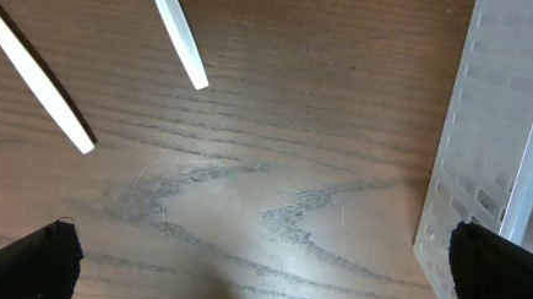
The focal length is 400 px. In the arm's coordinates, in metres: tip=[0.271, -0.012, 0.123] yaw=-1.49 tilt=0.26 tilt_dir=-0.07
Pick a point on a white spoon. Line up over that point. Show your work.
White spoon: at (181, 43)
Where the gripper would land: (249, 116)
Error right in the image: about -0.037 m
Error up in the image: about 0.041 m
Image right, in the arm's axes = (cos(yaw), sin(yaw)) = (cos(-1.49), sin(-1.49)) = (0.081, -0.997)
Image up, in the arm's axes = (-sin(yaw), cos(yaw)) = (0.997, 0.081)
Move = error right * image right + error up * image up = -0.037 * (0.081, -0.997) + 0.041 * (0.997, 0.081) = (0.038, 0.040) m
New position = tip + move = (0.271, -0.012) + (0.038, 0.040) = (0.309, 0.028) m
Length of the move = sqrt(0.038^2 + 0.040^2) = 0.055 m
Lined up already (within 0.02 m)? 0.055 >= 0.02, so no
